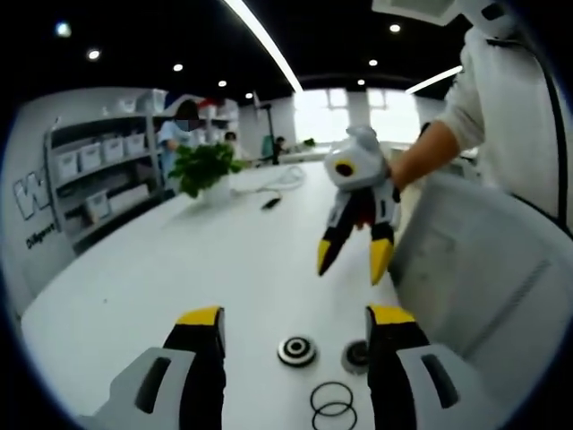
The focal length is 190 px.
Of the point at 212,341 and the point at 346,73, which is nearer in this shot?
the point at 212,341

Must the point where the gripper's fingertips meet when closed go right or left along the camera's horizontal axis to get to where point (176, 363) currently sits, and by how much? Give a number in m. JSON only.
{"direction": "left", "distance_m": 0.049}

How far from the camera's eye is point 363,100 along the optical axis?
419.2 cm

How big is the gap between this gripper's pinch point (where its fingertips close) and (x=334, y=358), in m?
0.126

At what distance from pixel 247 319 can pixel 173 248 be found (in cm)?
36.2

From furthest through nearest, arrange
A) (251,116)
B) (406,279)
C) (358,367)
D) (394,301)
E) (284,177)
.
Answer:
(251,116) > (284,177) > (406,279) > (394,301) > (358,367)

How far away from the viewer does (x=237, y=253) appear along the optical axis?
0.423 m

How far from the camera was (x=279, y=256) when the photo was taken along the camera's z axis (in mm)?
392

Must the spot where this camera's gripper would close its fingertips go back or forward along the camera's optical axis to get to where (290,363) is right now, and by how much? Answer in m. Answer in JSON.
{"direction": "forward", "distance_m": 0.048}

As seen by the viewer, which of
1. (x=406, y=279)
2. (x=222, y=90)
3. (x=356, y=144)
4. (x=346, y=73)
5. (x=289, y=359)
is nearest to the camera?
(x=289, y=359)

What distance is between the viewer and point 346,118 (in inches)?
175.07

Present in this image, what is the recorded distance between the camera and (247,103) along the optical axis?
14.868 ft

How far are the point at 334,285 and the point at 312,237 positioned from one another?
0.171 m

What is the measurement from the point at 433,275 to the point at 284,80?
5.330 metres

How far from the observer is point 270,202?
0.734 meters

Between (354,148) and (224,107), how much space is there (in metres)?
4.614

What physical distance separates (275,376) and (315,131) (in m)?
5.249

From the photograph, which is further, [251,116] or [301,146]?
[251,116]

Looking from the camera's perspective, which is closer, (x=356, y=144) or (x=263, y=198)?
(x=356, y=144)

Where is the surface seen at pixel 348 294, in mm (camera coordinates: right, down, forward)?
(88, 114, 270)

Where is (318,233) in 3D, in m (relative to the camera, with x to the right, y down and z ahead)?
(0.066, 0.032, 0.467)

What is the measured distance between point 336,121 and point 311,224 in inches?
194.24

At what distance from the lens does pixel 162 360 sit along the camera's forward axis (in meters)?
0.047

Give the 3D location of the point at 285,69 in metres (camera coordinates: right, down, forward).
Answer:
(-0.126, -2.959, 2.884)

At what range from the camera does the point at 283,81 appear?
404.0 cm

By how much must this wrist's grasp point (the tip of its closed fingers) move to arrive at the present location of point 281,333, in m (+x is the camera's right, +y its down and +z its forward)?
(-0.017, 0.090, 0.103)

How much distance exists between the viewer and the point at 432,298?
0.199 metres
